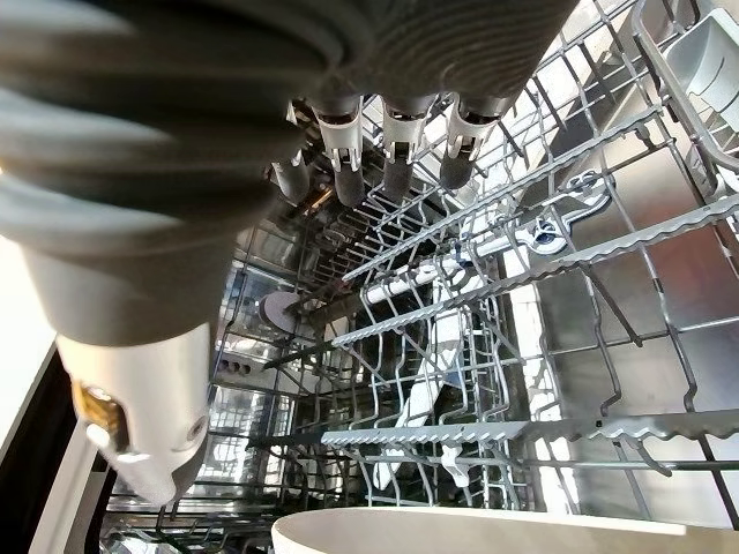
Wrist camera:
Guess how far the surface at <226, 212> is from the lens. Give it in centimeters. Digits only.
5.3
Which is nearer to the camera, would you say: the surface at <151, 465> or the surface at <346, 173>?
surface at <151, 465>
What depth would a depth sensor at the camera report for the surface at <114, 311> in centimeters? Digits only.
5.2
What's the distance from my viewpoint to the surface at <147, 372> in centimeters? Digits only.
5.9
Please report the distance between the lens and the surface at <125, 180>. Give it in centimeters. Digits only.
4.5
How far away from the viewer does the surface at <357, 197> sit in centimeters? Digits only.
19.2
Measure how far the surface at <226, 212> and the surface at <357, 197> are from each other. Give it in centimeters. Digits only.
14.5
